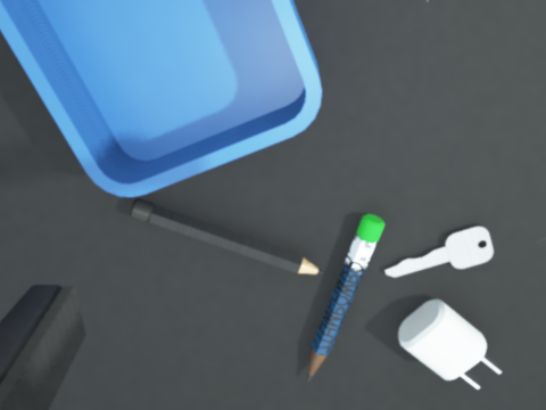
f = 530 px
**Question:** Can you tell if the pencil seen at x=345, y=289 is closer to the camera than point x=166, y=52? Write 1 for yes and 0 for no.
**Answer:** 0

**Question:** depth of the key seen at x=453, y=251
(Unit: cm)
**Answer:** Somewhere near 23.3cm.

**Question:** Which is the far one, point x=164, y=379 or the charger seen at x=444, y=342?
**Answer:** Point x=164, y=379, I'd say.

**Question:** Determine whether point x=378, y=108 or point x=31, y=56 is closer to the camera.
**Answer:** Point x=31, y=56, I think.

**Question:** Looking at this photo, what's the depth of the tray seen at x=164, y=81, in cm?
**Answer:** I'd say 20.8cm.

**Question:** Point x=96, y=18 — depth, in cm?
**Answer:** Its depth is about 19.9cm.

